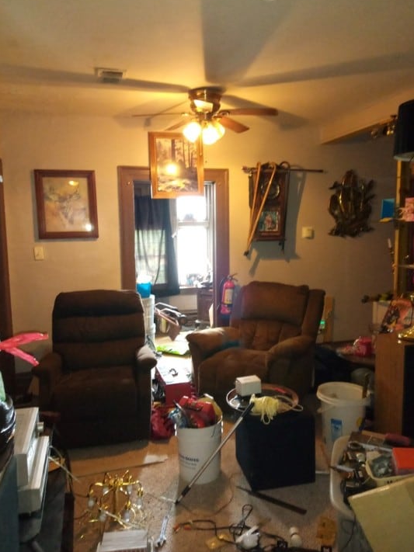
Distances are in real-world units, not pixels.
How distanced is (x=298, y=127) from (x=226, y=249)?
1.48m

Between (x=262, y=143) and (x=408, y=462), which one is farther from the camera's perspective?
(x=262, y=143)

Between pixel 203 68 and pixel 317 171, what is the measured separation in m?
2.14

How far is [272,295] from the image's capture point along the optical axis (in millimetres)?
3682

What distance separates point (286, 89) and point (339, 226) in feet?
6.01

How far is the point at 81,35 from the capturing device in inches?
81.0

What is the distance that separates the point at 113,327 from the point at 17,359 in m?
1.09

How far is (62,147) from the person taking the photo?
11.8 ft

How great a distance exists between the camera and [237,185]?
4.08 meters

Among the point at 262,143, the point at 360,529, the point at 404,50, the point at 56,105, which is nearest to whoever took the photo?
the point at 360,529

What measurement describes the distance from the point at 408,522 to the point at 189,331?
4.90 metres

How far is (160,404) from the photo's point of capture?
3.23 m

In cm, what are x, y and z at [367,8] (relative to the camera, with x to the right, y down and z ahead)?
(75, -125, 184)

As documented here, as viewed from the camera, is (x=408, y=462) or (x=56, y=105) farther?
(x=56, y=105)

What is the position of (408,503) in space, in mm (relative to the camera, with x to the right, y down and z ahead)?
(651, 736, 1279)

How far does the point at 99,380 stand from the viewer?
2.80 metres

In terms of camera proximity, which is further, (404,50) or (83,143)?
(83,143)

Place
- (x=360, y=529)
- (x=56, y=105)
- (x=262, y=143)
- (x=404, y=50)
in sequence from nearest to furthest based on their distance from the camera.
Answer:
1. (x=360, y=529)
2. (x=404, y=50)
3. (x=56, y=105)
4. (x=262, y=143)

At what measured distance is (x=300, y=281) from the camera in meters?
4.36

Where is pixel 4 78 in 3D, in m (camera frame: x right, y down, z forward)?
(-1.36, -1.33, 2.65)

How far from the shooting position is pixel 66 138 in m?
3.61

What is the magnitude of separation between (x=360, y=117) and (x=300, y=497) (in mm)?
3123

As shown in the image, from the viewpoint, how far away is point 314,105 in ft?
11.1
